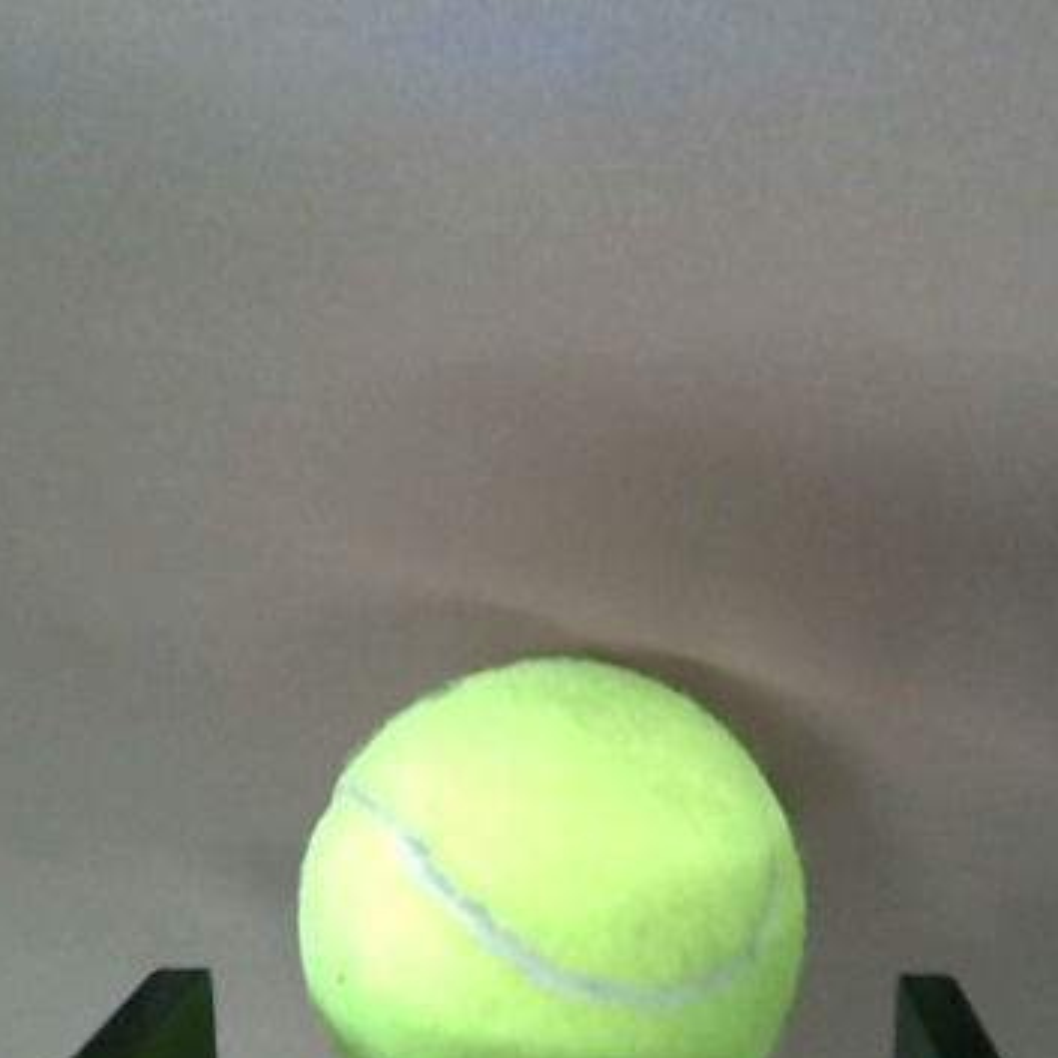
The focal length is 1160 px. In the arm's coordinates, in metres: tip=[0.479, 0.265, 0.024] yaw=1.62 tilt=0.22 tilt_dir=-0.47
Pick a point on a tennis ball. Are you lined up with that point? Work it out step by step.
Tennis ball: at (552, 918)
Spot straight below the gripper: (566, 999)
Gap right in the picture ≈ 0.002 m
Gap up in the picture ≈ 0.028 m
Picture right, in the arm's axes = (cos(yaw), sin(yaw)) = (cos(1.62), sin(1.62)) = (-0.049, 0.999)
Picture up, in the arm's axes = (-sin(yaw), cos(yaw)) = (-0.999, -0.049)
Move = gap right × picture right + gap up × picture up = 0.002 × (-0.049, 0.999) + 0.028 × (-0.999, -0.049) = (-0.028, 0.001) m
Goal = tip + move = (0.479, 0.265) + (-0.028, 0.001) = (0.451, 0.266) m
Length of the move = √((-0.028)² + 0.001²) = 0.028 m
Lined up (within 0.02 m)? 0.028 ≥ 0.02, so no
